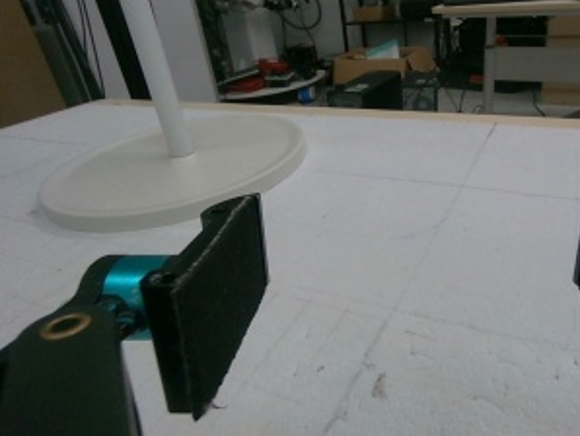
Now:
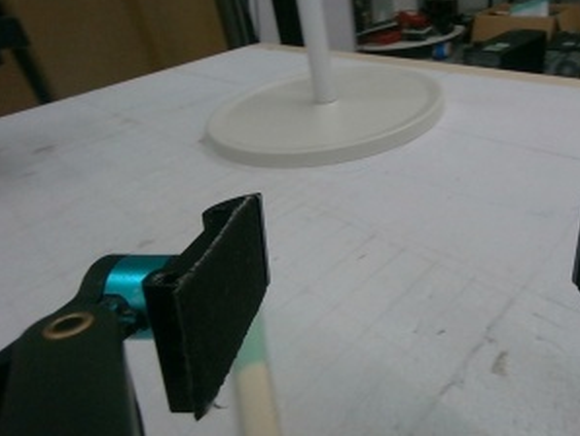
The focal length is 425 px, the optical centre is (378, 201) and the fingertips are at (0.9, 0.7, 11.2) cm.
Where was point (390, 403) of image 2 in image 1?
out of view
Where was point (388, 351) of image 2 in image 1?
[268, 401]
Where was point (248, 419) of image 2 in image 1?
out of view
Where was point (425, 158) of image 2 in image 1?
[291, 200]
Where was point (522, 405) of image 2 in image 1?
[403, 421]
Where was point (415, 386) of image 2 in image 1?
[299, 430]
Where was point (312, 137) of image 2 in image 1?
[170, 192]
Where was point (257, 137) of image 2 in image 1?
[104, 200]
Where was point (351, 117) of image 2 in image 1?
[211, 168]
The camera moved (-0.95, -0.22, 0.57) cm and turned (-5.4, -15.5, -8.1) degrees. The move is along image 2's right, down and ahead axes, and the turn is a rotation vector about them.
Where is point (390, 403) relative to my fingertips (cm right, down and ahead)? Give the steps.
Match in image 1: out of view, so can't triangulate
Depth ~ 14.3 cm
Right of the camera = (x - centre x) * depth / focal length = (390 - 378) * 14.3 / 425 = 0.4 cm
Down from the camera = (y - centre y) * depth / focal length = (403 - 201) * 14.3 / 425 = 6.8 cm
From the fingertips = (right, down, depth) - fingertips = (0.4, 6.8, 14.3) - (0.9, 0.7, 11.2) = (-0.5, 6.1, 3.1) cm
Between the fingers? no
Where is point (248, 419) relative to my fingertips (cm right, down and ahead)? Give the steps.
Match in image 1: out of view, so can't triangulate
Depth ~ 14.3 cm
Right of the camera = (x - centre x) * depth / focal length = (248 - 378) * 14.3 / 425 = -4.4 cm
Down from the camera = (y - centre y) * depth / focal length = (419 - 201) * 14.3 / 425 = 7.3 cm
From the fingertips = (right, down, depth) - fingertips = (-4.4, 7.3, 14.3) - (0.9, 0.7, 11.2) = (-5.3, 6.6, 3.1) cm
Between the fingers? no
